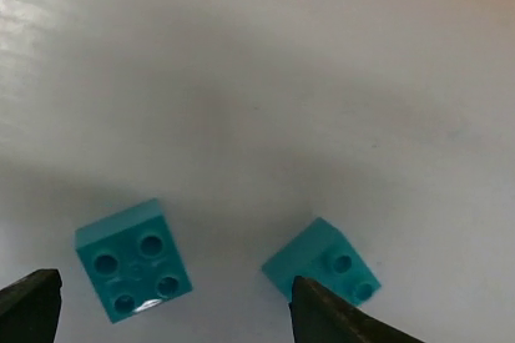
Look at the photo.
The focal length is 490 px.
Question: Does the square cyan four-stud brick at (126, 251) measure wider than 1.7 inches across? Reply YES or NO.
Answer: NO

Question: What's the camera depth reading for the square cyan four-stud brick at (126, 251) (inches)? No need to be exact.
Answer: 6 inches

